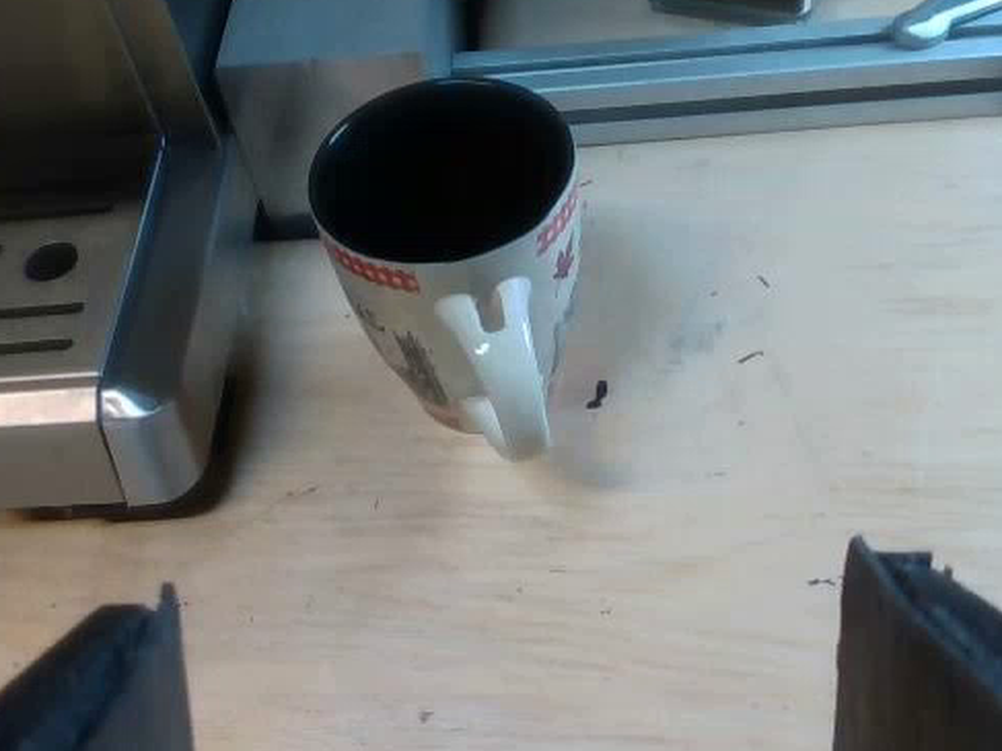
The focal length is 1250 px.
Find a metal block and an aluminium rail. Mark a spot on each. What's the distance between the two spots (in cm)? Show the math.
Metal block: at (336, 27), depth ≈ 46.9 cm
Aluminium rail: at (756, 68), depth ≈ 50.4 cm
Difference in the image plane ≈ 16.3 cm
Depth difference = 50.4 − 46.9 = 3.5 cm
Straight-line distance = √(difference in the image plane² + depth difference²) = √(16.3² + 3.5²) = 16.7 cm
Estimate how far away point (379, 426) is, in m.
0.454
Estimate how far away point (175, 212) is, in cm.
45.7
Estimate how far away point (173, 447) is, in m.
0.410
